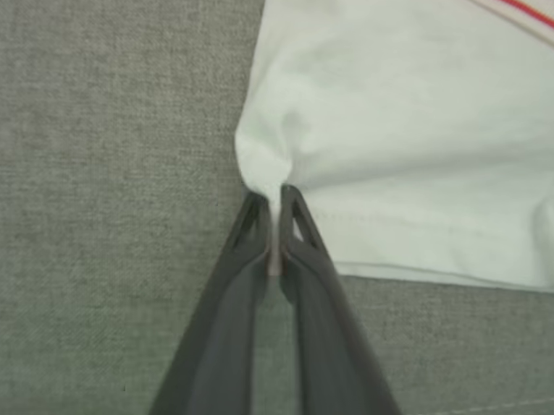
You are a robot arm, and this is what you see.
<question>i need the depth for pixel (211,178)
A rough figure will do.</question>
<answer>4 inches.</answer>
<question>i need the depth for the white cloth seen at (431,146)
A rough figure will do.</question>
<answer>4 inches.</answer>
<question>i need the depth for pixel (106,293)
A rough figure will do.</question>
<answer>4 inches.</answer>
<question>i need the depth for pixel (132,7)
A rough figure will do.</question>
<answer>4 inches.</answer>
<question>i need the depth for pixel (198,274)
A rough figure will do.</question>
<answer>4 inches.</answer>
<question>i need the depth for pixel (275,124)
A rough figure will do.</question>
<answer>4 inches.</answer>
